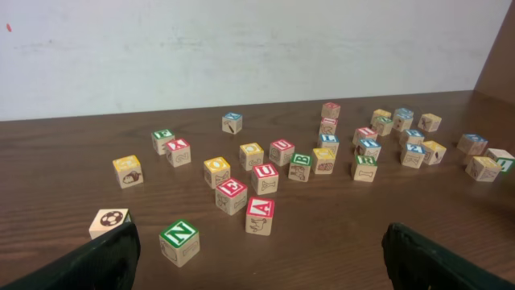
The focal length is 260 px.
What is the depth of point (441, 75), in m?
0.824
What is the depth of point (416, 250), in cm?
7.3
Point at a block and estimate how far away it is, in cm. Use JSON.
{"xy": [179, 238], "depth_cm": 25.9}
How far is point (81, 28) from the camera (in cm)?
47.3
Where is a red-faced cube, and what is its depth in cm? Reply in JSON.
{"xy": [265, 174], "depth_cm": 35.9}
